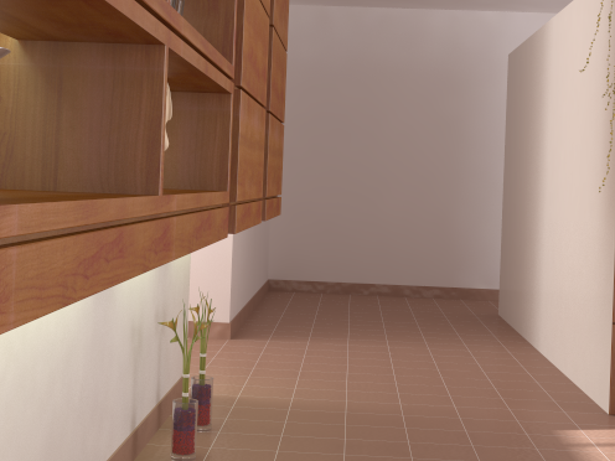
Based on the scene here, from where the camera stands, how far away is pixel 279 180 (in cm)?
503

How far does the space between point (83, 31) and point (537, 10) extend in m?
8.03

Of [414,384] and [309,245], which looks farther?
[309,245]

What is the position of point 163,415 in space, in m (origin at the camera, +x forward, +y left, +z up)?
(4.30, 0.56, -0.72)

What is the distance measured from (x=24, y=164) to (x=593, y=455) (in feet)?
9.22

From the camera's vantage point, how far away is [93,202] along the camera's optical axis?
4.72 ft

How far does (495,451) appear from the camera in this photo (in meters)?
4.08

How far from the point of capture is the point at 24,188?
1.94m

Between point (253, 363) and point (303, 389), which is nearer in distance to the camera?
point (303, 389)

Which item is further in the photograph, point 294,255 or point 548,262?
point 294,255

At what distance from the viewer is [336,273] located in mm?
9576

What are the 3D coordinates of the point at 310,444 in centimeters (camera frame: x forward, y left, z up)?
(407, -1, -78)

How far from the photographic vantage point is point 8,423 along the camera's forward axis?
2343 millimetres

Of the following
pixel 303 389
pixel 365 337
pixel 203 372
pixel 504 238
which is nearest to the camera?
pixel 203 372

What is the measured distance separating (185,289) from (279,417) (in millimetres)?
702

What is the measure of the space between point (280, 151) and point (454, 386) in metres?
1.43

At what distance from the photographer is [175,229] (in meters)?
2.12

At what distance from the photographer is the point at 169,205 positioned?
203cm

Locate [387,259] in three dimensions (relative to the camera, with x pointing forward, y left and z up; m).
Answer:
(9.56, -0.69, -0.25)

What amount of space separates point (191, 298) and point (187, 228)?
4.38m

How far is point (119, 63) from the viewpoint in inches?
75.7

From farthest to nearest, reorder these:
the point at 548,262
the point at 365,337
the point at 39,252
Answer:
the point at 365,337 > the point at 548,262 > the point at 39,252

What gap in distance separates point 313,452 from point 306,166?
5756mm
